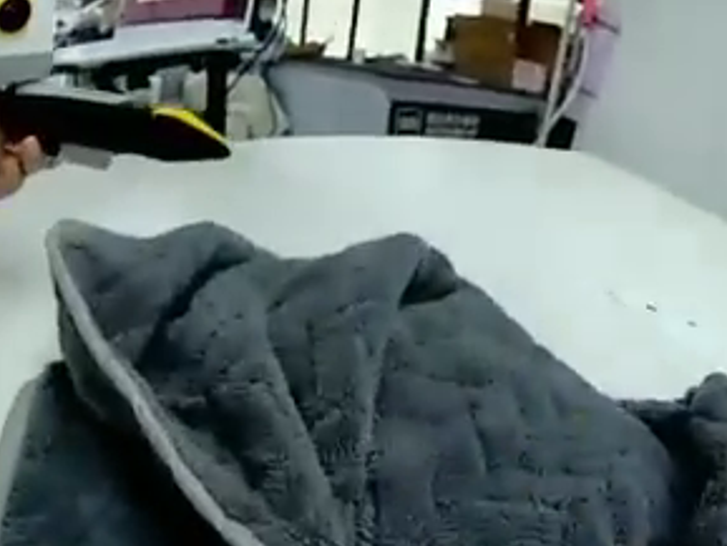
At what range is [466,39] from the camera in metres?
3.183

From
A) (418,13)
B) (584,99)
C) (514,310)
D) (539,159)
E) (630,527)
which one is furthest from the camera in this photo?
(418,13)

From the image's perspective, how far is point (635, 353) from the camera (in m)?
0.293

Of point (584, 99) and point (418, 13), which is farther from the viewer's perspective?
point (418, 13)

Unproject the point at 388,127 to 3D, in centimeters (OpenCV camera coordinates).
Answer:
(10.9, -61.4, 216.6)

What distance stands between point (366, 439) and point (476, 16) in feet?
11.528

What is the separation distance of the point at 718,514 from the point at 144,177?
19.96 inches

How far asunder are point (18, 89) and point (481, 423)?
0.291m

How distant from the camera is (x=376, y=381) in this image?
147 mm

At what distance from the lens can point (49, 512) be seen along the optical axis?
0.125 meters

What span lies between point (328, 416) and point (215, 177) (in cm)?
40.3

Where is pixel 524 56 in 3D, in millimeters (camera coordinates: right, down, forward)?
(928, -1312, 2855)

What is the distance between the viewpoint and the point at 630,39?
87.20 inches

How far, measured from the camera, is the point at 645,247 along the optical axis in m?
0.508

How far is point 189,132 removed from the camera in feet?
0.885

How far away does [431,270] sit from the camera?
0.647ft

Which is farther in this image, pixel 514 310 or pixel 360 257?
pixel 514 310

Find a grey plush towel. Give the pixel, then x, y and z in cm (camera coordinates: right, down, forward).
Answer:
(547, 466), at (4.9, 4.8, 12.8)
